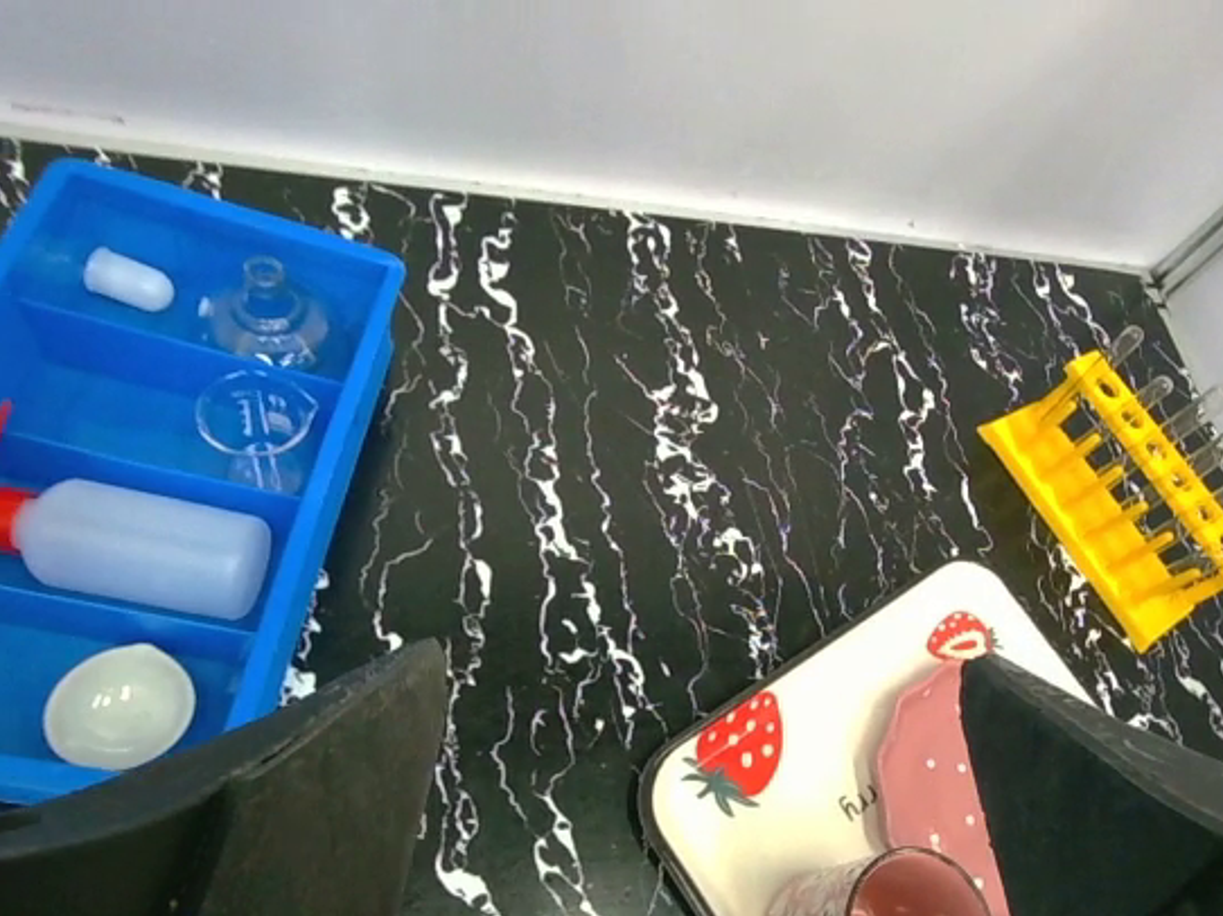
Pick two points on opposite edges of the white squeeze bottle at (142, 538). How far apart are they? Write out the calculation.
Physical span ≈ 5.9 cm
Edges: (129, 604), (151, 495)
Apparent span = √((151 - 129)² + (604 - 495)²) = 111 px
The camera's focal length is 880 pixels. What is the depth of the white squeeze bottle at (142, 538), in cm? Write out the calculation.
Distance from the camera = focal length × physical span / apparent span = 880 × 5.9 / 111 = 46.8 cm
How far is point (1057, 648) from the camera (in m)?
0.711
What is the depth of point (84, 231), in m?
0.521
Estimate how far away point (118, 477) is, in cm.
47.8
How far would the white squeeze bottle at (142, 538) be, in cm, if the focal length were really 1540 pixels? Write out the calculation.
Distance from the camera = focal length × physical span / apparent span = 1540 × 5.9 / 111 = 81.9 cm
